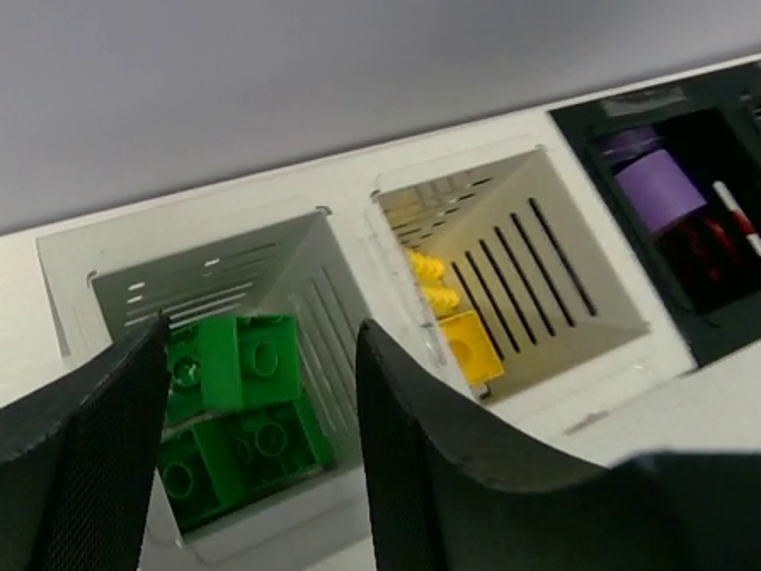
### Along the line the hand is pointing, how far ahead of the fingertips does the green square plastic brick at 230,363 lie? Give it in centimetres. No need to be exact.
3 cm

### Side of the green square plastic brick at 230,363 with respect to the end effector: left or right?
left

